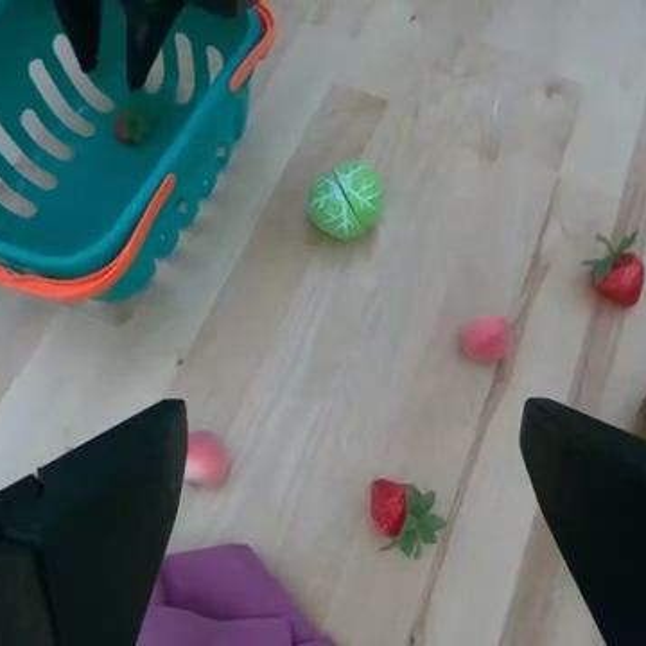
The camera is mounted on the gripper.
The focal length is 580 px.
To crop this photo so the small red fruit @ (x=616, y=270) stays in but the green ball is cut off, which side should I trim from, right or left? Left.
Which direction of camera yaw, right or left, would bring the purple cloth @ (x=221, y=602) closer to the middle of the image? Left.
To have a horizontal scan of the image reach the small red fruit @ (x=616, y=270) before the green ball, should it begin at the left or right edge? Right.
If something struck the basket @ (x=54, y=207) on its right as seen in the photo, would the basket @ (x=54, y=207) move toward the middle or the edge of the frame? The edge.
